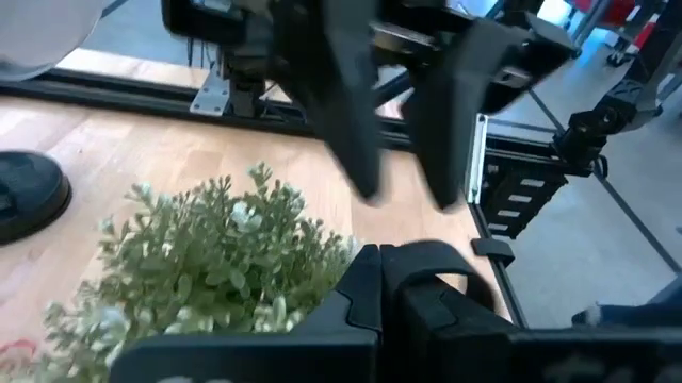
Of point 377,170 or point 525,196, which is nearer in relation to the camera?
point 377,170

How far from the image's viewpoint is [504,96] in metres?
0.195

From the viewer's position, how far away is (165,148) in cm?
49.5

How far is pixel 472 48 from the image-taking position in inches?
5.49

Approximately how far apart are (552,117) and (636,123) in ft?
8.409

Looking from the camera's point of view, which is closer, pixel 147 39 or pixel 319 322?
pixel 319 322

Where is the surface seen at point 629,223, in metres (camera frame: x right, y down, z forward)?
(1.637, 0.164, 1.958)

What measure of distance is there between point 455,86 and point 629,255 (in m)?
2.196

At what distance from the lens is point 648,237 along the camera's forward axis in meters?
1.903

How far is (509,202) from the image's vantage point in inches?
26.52

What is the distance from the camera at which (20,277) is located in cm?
32.8

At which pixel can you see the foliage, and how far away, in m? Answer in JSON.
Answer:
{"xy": [204, 255], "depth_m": 0.169}

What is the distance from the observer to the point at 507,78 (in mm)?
183

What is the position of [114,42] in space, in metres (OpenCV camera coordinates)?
(-1.564, -1.048, 2.328)

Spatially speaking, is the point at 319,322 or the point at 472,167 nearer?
the point at 319,322

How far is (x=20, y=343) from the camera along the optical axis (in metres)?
0.289

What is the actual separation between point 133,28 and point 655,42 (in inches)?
118.59

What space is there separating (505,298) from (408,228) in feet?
0.476
